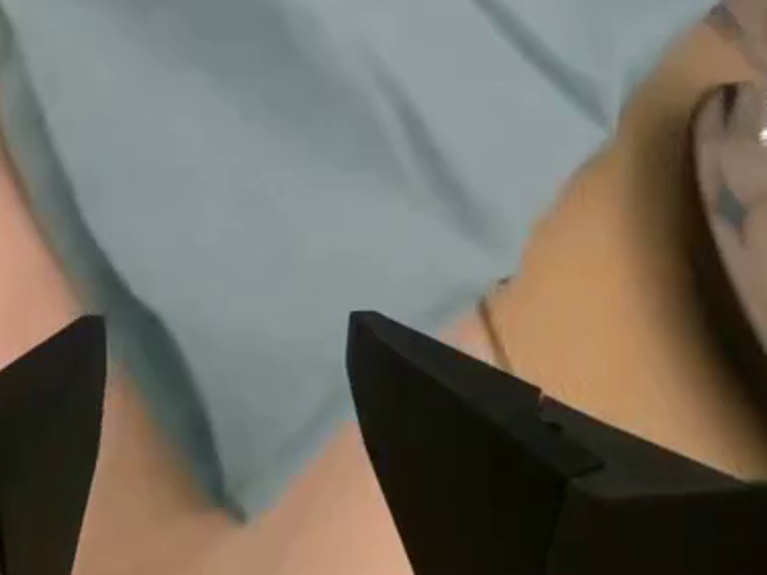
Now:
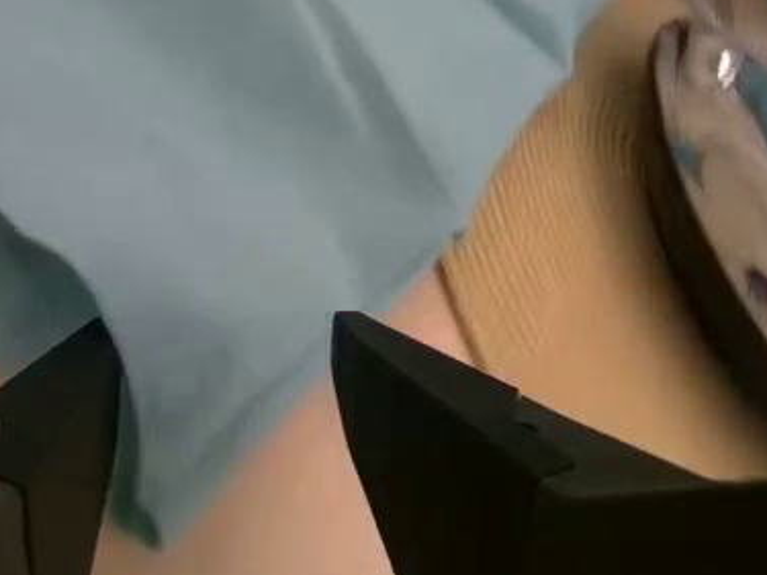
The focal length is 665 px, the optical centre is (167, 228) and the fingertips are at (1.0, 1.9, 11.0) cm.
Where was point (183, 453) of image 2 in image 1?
[260, 450]
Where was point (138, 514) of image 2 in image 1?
[226, 498]
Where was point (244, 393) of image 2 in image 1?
[313, 402]
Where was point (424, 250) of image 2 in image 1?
[464, 287]
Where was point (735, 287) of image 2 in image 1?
[759, 333]
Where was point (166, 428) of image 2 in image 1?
[243, 434]
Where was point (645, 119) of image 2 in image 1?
[683, 178]
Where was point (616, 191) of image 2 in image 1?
[655, 243]
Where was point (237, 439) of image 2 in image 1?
[312, 436]
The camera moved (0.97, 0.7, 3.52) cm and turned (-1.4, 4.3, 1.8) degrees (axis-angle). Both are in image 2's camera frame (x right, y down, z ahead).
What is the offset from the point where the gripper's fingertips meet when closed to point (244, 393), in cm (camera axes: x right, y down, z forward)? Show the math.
Same point in image 1: (313, 402)
Lens distortion: small
Without the rotation = (313, 402) rotated by (1.4, -4.3, -1.8) degrees = (266, 379)
Shift in x = 266 - 244 = 22 px
Pixels from centre = 266 - 167 = 99 px
Depth = (focal length * move right - pixels from centre * move ahead) / shift = (665 * 0.97 - 99 * 3.52) / 22 = (645.05 - 348.48) / 22 = 296.57 / 22 = 13.5 cm
Right of the camera = (x - centre x) * depth / focal length = (244 - 167) * 13.5 / 665 = 1.6 cm
Down from the camera = (y - centre y) * depth / focal length = (393 - 228) * 13.5 / 665 = 3.3 cm
From the fingertips = (right, down, depth) - fingertips = (1.6, 3.3, 13.5) - (1.0, 1.9, 11.0) = (0.6, 1.4, 2.5) cm
If I closed now, would that point be between the fingertips? no
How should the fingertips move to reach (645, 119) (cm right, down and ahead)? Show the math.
Same point in image 1: (683, 178)
Lens distortion: small
Without the rotation = (683, 178) rotated by (1.4, -4.3, -1.8) degrees = (606, 150)
Shift in x = 606 - 645 = -39 px
Pixels from centre = 606 - 167 = 439 px
Depth = (focal length * move right - pixels from centre * move ahead) / shift = (665 * 0.97 - 439 * 3.52) / (-39) = (645.05 - 1545.28) / (-39) = -900.23 / (-39) = 23.1 cm
Right of the camera ≈ 16.8 cm
Down from the camera ≈ -3.8 cm
From the fingertips = (right, down, depth) - fingertips = (16.8, -3.8, 23.1) - (1.0, 1.9, 11.0) = (15.8, -5.7, 12.1) cm
If I closed now, would that point be between the fingertips? no
